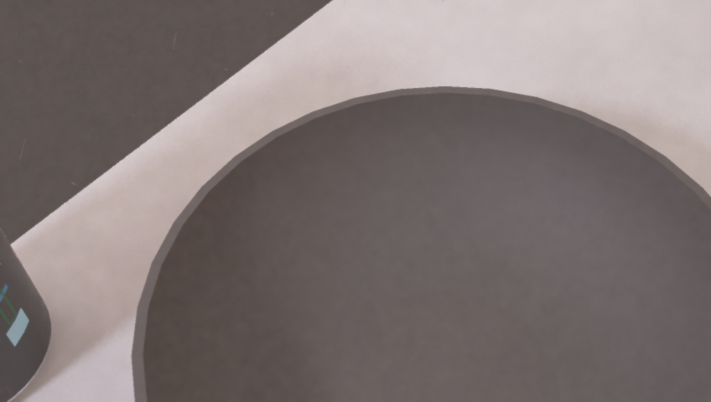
Question: Tell me if the spot at pixel [153, 146] is farther away than the spot at pixel [291, 189].
Answer: Yes

Question: Tell me if the spot at pixel [457, 138] is farther away than the spot at pixel [333, 92].
Answer: No

Question: Please compute the straight-line distance between the spot at pixel [291, 189] and the spot at pixel [163, 219]. Round it.
Answer: 2 inches

Question: Please report the distance between the lens and the spot at pixel [272, 267]. Round it.
Answer: 11 inches

Question: How much distance separates the camera from the spot at pixel [142, 254]? Round it.
Answer: 12 inches

